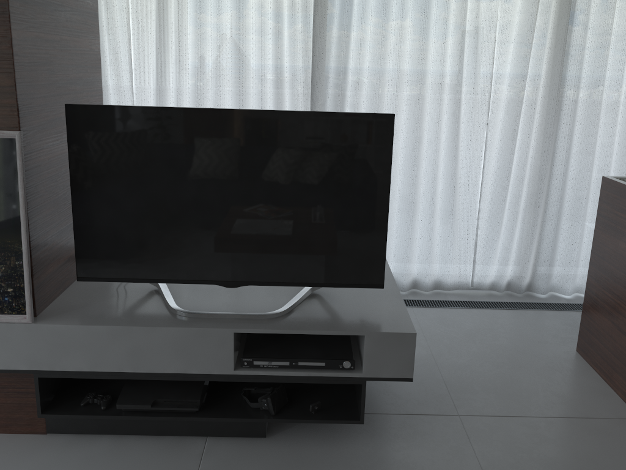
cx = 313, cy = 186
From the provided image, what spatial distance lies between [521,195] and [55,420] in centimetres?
284

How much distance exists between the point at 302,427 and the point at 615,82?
2.74m

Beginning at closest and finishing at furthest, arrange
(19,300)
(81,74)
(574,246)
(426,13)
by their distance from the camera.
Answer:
(19,300) < (81,74) < (426,13) < (574,246)

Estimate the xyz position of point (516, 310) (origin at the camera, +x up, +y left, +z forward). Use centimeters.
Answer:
(-77, -127, 338)

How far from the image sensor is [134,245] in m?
2.13

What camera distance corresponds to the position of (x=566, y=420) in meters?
2.33

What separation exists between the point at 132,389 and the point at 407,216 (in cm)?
198

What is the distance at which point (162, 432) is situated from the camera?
2.14 m

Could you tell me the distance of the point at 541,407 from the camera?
241 centimetres

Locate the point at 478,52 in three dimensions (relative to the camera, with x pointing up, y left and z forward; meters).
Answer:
(0.81, -1.00, 3.28)

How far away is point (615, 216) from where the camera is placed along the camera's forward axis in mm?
2584

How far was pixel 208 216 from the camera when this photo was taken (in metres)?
2.11

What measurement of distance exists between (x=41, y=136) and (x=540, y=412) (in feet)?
7.76

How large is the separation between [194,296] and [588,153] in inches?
102

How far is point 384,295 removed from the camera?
2317 millimetres

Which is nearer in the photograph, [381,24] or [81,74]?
[81,74]

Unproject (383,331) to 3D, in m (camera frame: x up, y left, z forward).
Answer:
(-0.54, -0.26, 2.00)

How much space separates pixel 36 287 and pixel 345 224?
1192 mm

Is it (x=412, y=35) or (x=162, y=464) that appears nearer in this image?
(x=162, y=464)

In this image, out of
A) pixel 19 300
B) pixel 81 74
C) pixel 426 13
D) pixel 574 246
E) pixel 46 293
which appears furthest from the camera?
pixel 574 246

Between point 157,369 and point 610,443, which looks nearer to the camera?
point 157,369

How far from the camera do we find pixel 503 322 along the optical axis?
321cm

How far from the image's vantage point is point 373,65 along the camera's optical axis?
10.8ft
